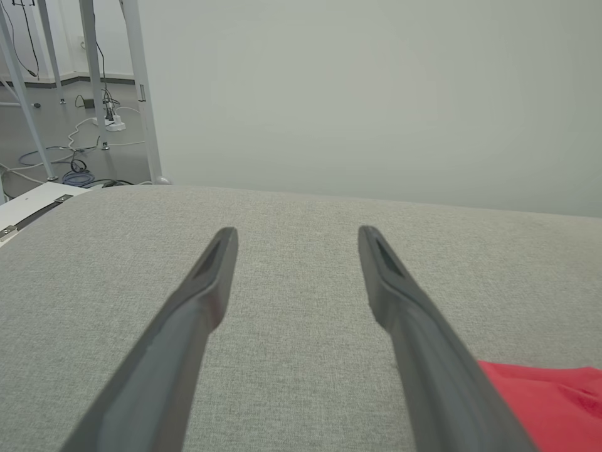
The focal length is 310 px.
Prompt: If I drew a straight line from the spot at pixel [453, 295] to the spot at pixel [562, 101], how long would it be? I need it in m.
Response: about 0.561 m

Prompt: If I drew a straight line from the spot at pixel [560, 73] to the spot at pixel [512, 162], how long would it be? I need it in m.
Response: about 0.185 m

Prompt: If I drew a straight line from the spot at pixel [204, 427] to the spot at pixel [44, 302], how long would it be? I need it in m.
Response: about 0.191 m

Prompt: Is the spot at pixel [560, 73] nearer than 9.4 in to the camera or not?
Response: nope

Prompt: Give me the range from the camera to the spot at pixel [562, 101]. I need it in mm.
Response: about 597 mm

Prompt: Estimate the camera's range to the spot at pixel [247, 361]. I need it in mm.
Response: about 232 mm

